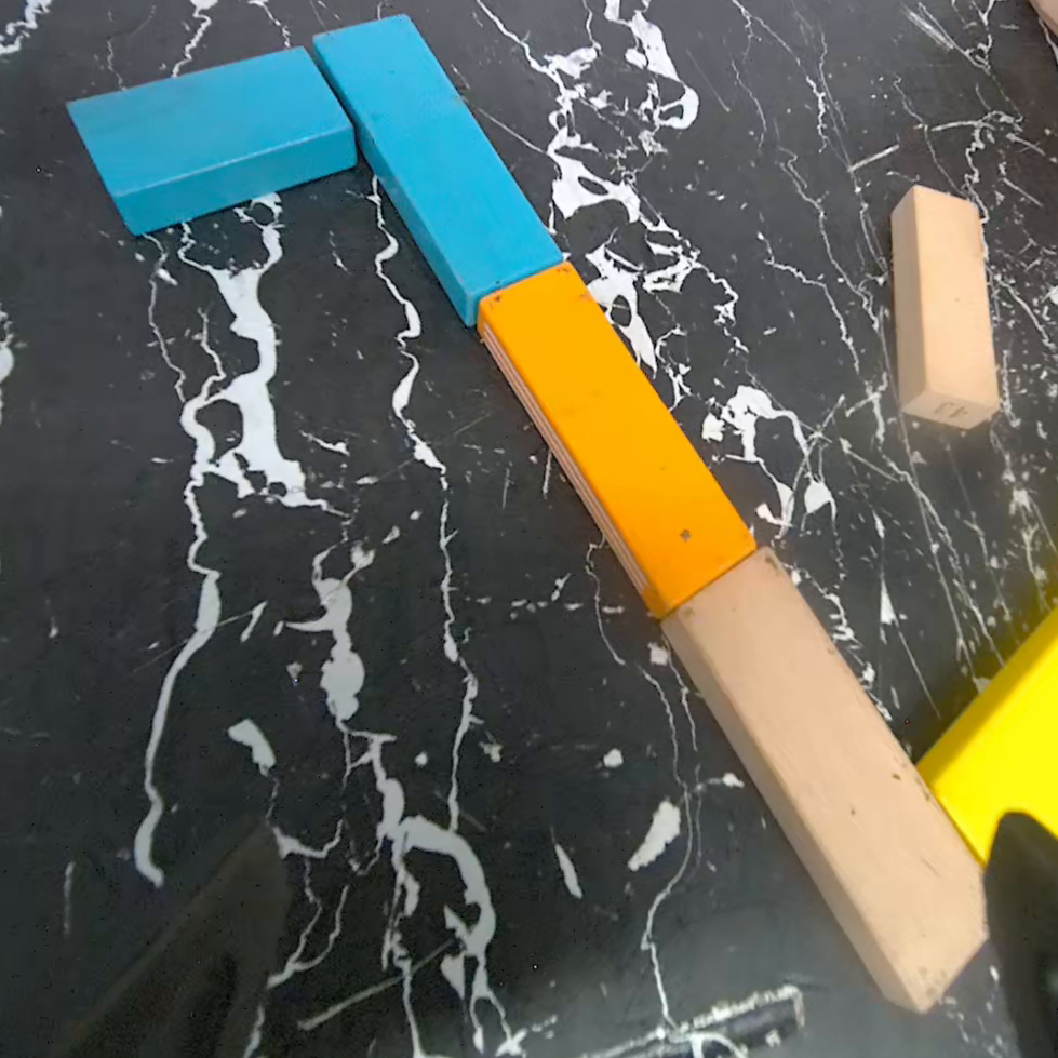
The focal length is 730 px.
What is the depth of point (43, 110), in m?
0.191
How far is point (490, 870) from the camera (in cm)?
14.9
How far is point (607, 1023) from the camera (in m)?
0.144
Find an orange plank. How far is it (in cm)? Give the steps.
Pixel: (616, 439)
Endpoints: (517, 283), (709, 585)
Span in the image = sqrt((709 - 517)^2 + (585 - 283)^2) = 358 px
True span ≈ 8.6 cm
Distance = focal length * true span / span in the image = 730 * 8.6 / 358 = 17.5 cm
